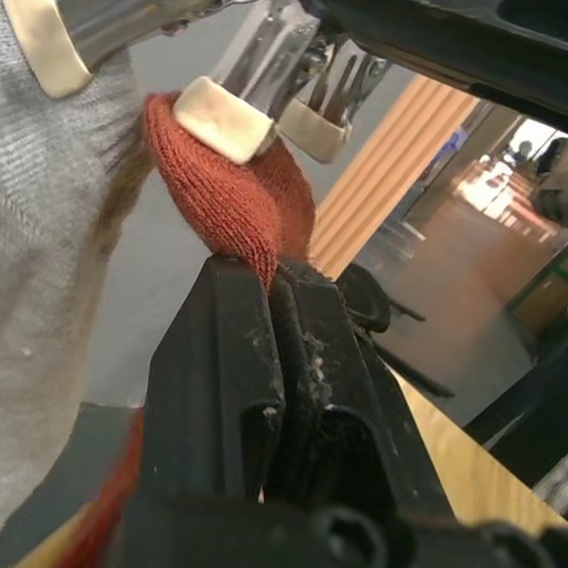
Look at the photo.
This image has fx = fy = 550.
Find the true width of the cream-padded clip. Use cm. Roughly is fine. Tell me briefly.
Measured across, the cream-padded clip comes to 1 cm.
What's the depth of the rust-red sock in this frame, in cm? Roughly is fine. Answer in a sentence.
The distance between the camera and the rust-red sock comes out to 9 cm.
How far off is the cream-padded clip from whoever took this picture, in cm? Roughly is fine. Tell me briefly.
The cream-padded clip is at a depth of 10 cm.
